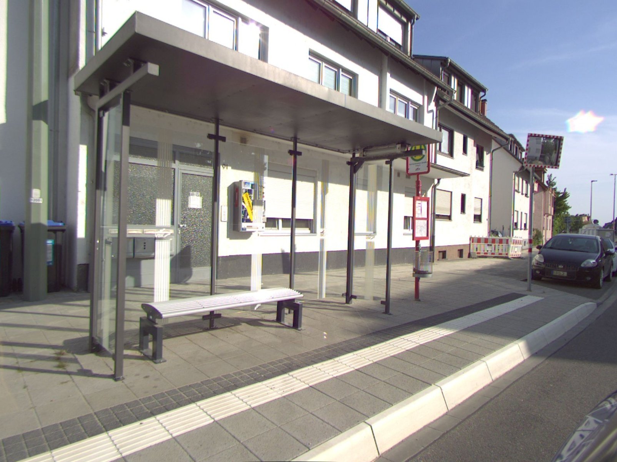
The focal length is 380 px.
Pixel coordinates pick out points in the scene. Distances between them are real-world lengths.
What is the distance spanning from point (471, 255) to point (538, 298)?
1252 centimetres

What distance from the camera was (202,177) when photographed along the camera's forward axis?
7.48 metres

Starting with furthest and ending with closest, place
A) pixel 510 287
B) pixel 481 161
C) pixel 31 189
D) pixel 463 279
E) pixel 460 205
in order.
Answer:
pixel 481 161, pixel 460 205, pixel 463 279, pixel 510 287, pixel 31 189

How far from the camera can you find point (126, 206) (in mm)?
3041

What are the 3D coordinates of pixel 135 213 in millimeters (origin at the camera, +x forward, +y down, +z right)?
(6347, -277, -2933)

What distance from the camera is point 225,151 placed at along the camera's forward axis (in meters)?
7.73

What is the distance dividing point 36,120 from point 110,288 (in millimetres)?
2637

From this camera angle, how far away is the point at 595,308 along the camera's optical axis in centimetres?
781

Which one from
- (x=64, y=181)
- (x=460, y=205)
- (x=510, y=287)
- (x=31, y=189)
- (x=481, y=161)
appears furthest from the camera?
(x=481, y=161)

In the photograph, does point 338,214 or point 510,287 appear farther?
point 338,214

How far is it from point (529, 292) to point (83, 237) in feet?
28.4

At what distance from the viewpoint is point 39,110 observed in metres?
5.06

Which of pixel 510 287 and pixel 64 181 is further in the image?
pixel 510 287

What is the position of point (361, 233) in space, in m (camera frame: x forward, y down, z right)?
(11.49, 0.06, 1.57)

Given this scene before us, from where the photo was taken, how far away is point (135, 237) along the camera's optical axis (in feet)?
20.8

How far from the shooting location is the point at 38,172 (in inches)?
200

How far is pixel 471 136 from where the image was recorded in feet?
62.8

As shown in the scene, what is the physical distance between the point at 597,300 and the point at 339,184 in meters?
6.23

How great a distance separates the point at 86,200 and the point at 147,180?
3.49 ft

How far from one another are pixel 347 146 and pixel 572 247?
10.7m

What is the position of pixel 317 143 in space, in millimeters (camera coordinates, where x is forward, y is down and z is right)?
(5824, -1283, 126)

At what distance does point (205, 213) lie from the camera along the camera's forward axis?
25.1ft

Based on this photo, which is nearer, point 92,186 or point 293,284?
point 92,186
